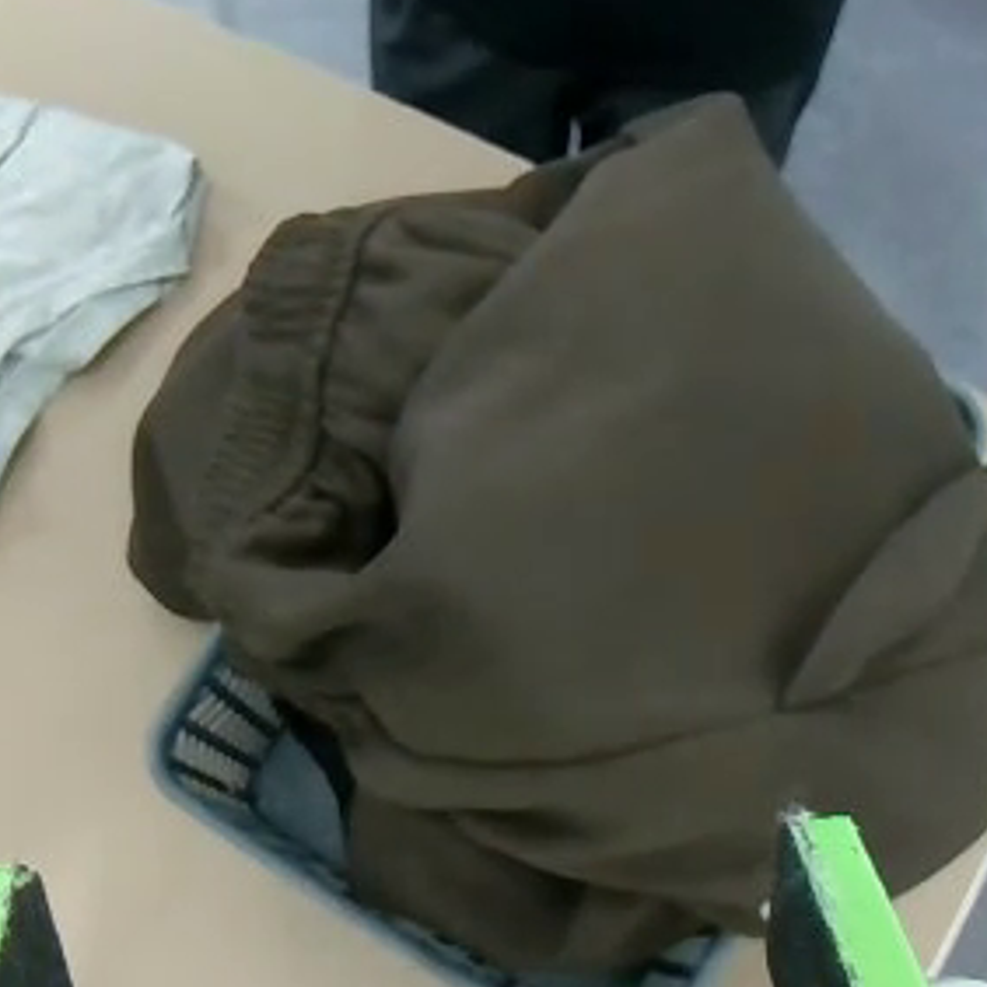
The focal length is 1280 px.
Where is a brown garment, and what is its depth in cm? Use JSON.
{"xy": [554, 481], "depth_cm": 35.5}
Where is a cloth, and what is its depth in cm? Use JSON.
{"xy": [40, 229], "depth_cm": 65.4}
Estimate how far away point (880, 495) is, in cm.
39.3
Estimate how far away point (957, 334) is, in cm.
162.2
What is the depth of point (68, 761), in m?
0.584
